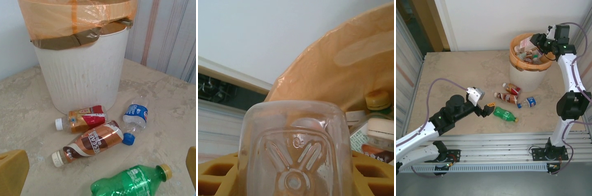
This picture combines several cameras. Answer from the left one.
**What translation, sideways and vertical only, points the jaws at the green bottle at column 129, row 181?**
4.2 centimeters to the right and 18.5 centimeters down.

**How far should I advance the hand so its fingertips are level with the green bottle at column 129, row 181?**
11.7 centimeters.

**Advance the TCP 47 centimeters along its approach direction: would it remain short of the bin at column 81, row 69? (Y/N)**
N.

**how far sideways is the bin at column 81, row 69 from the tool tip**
5.3 centimeters to the left.

